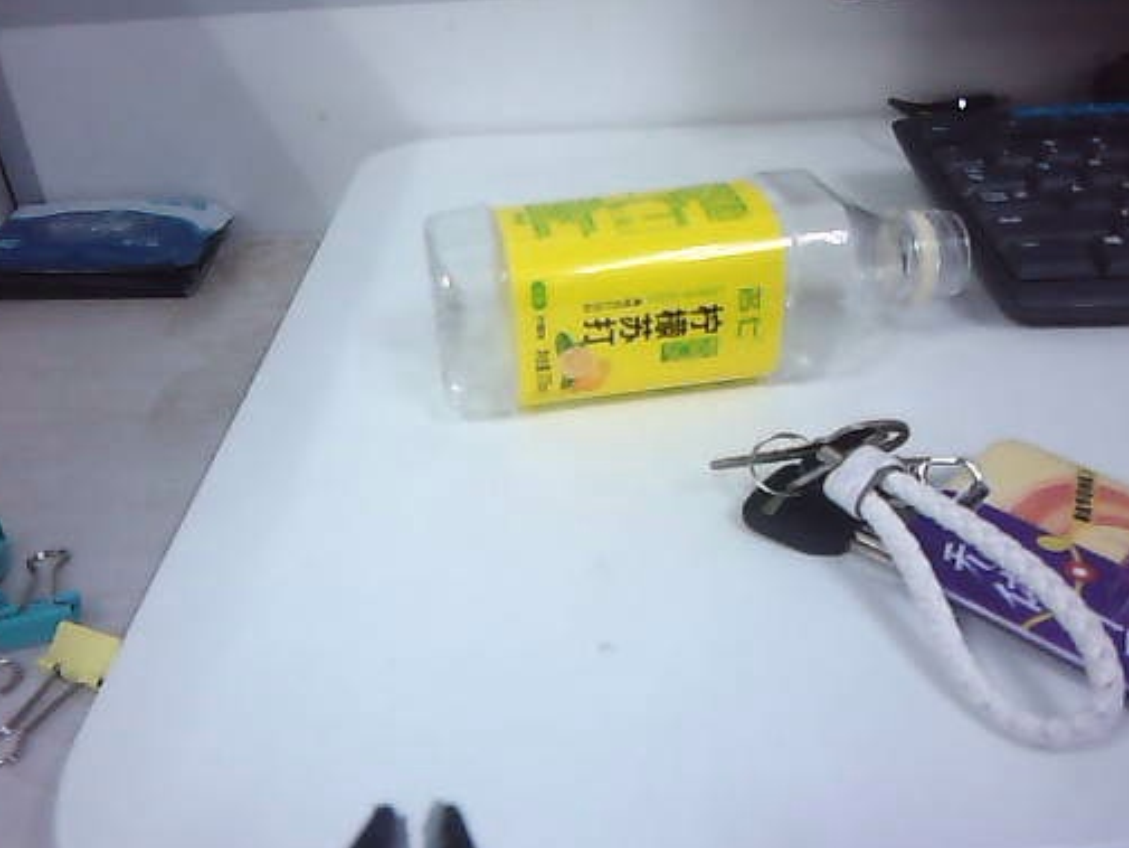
The maximum extent of the yellow-labelled bottle is roughly 175 millimetres.
The estimated depth of the yellow-labelled bottle from the camera is 303 millimetres.
The width of the yellow-labelled bottle is 64 millimetres.
The z-distance from the camera to the purple card is 238 millimetres.
